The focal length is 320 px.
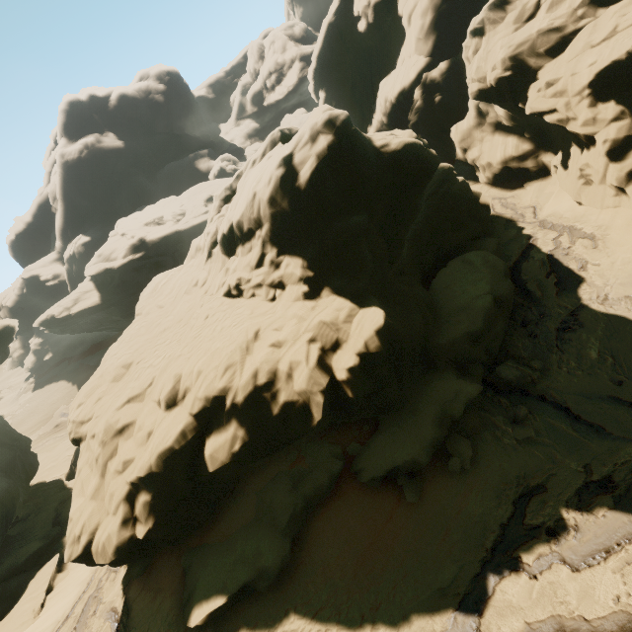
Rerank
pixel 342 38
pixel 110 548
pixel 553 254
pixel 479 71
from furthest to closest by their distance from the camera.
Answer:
pixel 342 38
pixel 479 71
pixel 553 254
pixel 110 548

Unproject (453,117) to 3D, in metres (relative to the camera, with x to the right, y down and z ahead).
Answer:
(12.54, -18.11, 28.77)

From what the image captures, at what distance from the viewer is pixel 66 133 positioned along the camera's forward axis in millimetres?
72062

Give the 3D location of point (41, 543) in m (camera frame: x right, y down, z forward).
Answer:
(-20.28, 16.85, 23.39)

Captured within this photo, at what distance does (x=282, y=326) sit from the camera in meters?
11.7

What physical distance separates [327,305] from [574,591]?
9.84 metres

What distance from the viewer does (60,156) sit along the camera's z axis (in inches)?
2687

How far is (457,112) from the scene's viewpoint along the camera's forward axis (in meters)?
28.5

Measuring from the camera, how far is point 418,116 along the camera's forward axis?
29.5m

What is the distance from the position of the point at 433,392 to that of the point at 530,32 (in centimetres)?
2015

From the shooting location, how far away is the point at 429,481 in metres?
10.6

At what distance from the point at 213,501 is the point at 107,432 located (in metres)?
5.65

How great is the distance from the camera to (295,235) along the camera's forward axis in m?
12.8

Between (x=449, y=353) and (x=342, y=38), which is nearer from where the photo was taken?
(x=449, y=353)

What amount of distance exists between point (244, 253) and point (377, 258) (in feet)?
21.2

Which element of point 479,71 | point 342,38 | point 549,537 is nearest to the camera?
point 549,537

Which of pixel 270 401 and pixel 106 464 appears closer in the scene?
pixel 270 401

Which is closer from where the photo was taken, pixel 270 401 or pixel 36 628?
pixel 270 401

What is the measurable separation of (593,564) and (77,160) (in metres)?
91.8

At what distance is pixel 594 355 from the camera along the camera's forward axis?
36.6 ft

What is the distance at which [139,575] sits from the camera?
13.0 m

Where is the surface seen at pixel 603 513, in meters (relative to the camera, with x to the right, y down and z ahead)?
(7.39, 5.06, 8.12)

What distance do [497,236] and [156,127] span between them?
8854 cm
